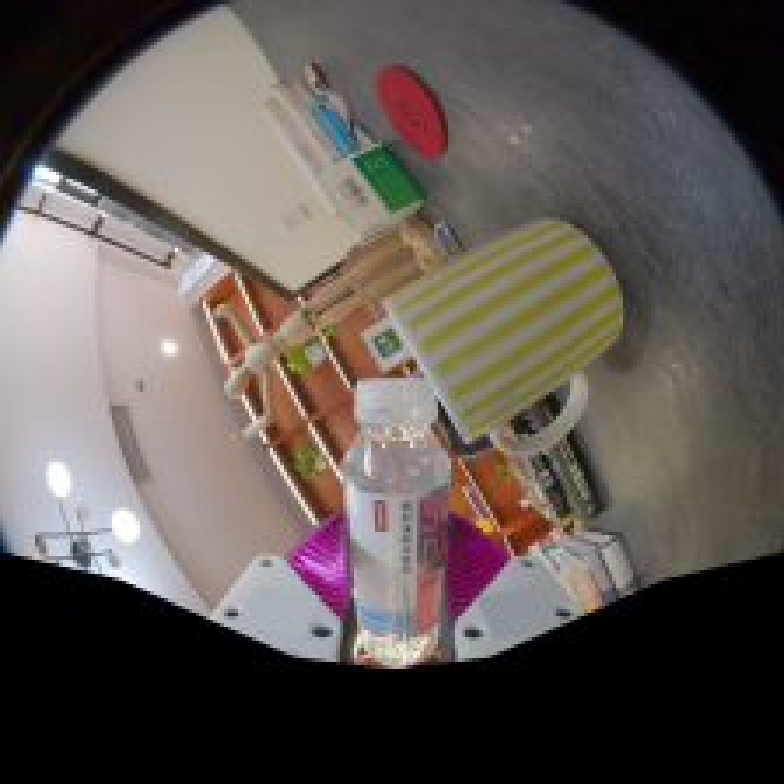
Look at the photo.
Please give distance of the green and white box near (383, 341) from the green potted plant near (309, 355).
2.031 m

